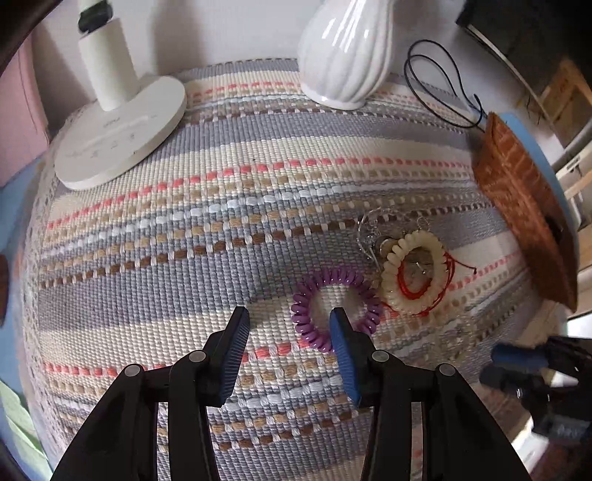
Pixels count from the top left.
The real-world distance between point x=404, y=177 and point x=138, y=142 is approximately 0.235 metres.
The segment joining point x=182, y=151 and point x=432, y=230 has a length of 0.221 metres.
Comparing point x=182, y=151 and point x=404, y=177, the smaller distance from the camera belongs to point x=182, y=151.
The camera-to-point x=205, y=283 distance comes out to 0.132 metres.
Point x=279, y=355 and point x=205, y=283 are 0.062 metres apart.
